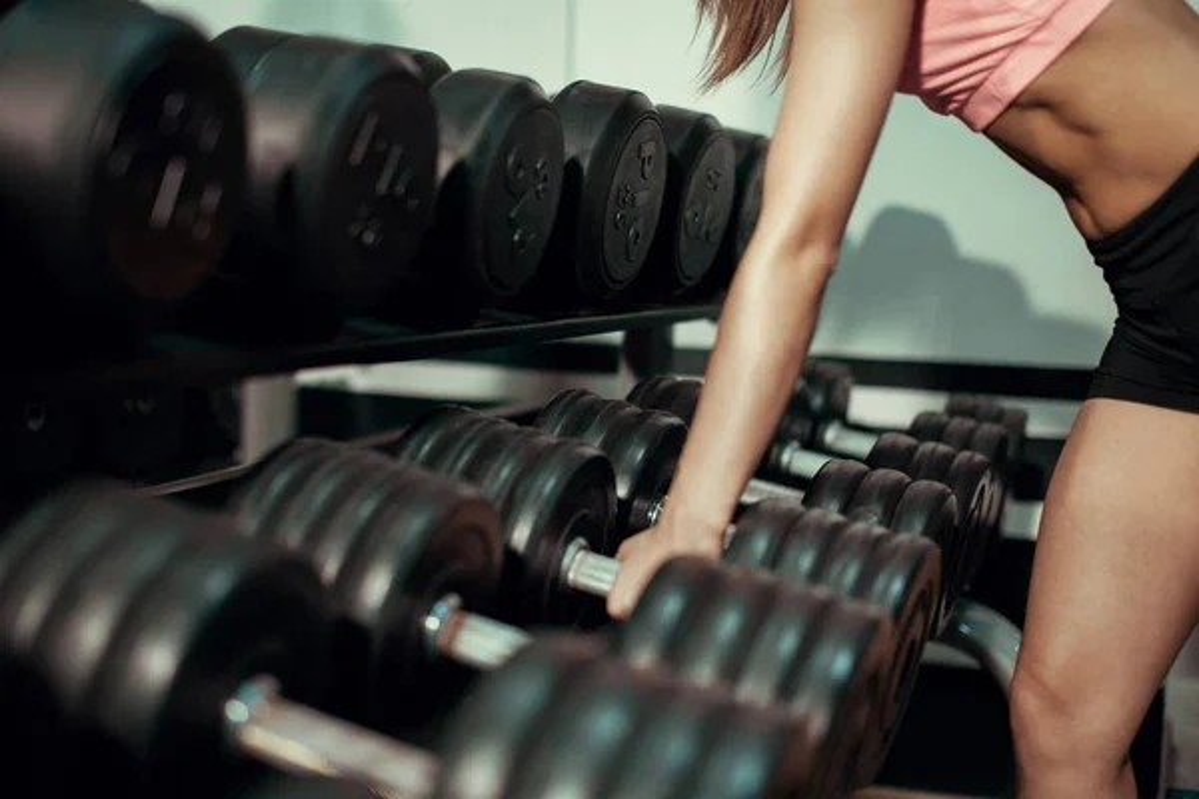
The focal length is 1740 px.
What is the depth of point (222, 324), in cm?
109.7
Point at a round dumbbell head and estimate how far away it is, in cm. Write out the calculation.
Position in the image: (378, 566)
Edge pixels: (316, 440), (442, 710)
Span in the image = sqrt((442 - 316)**2 + (710 - 440)**2) = 298 px
Real span ~ 18.0 cm
Distance = focal length * real span / span in the image = 1740 * 18.0 / 298 = 105.1 cm
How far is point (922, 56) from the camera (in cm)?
112.1
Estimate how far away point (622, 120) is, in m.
1.42
